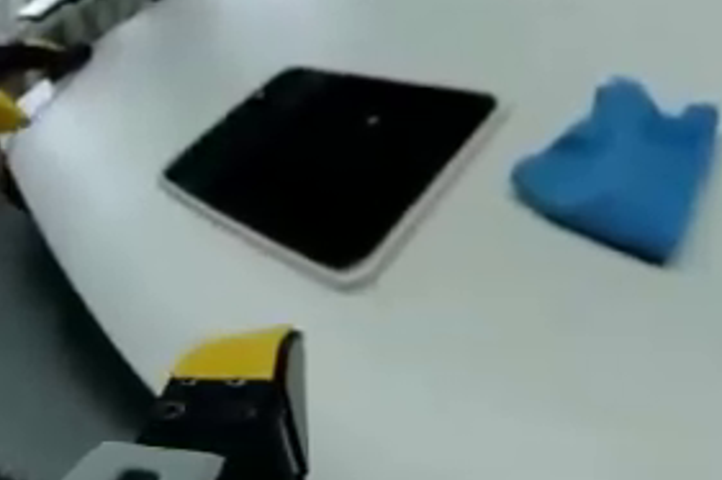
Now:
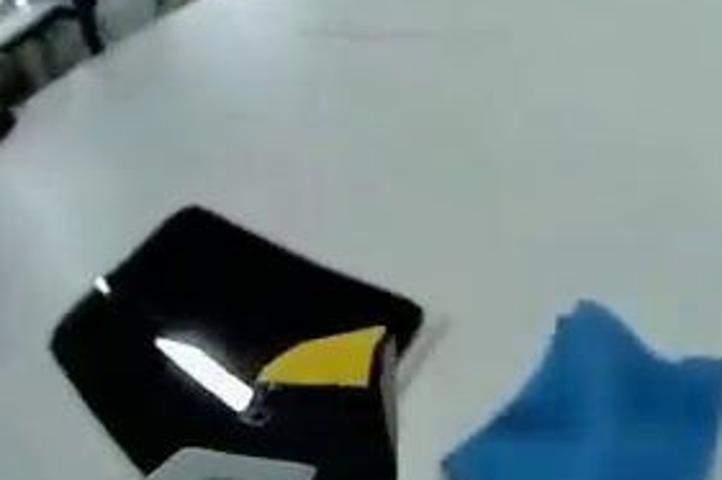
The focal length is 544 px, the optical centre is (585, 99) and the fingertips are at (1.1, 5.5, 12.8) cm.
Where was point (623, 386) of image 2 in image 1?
[641, 128]
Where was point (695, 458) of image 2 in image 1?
[692, 169]
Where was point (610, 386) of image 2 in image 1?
[632, 127]
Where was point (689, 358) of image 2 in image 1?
[689, 107]
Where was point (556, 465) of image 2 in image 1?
[591, 172]
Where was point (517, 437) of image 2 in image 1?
[565, 155]
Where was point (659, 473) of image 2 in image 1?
[666, 175]
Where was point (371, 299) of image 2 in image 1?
[454, 98]
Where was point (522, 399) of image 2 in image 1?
[570, 132]
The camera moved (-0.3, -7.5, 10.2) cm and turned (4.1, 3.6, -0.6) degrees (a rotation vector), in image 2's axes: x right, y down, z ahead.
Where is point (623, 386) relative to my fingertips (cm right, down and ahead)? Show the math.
Same point in image 1: (641, 128)
Lens distortion: too large to triangulate
Depth by eye ≈ 18.7 cm
Right of the camera ≈ 1.4 cm
Down from the camera ≈ 11.0 cm
Offset = (right, down, depth) - fingertips = (1.4, 11.0, 18.7) - (1.1, 5.5, 12.8) = (0.3, 5.5, 5.9) cm
Between the fingers? no
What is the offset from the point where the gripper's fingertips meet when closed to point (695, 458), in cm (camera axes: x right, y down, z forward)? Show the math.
Same point in image 1: (692, 169)
Lens distortion: too large to triangulate
Depth by eye ≈ 16.1 cm
Right of the camera ≈ 3.9 cm
Down from the camera ≈ 12.9 cm
Offset = (right, down, depth) - fingertips = (3.9, 12.9, 16.1) - (1.1, 5.5, 12.8) = (2.8, 7.4, 3.3) cm
Between the fingers? no
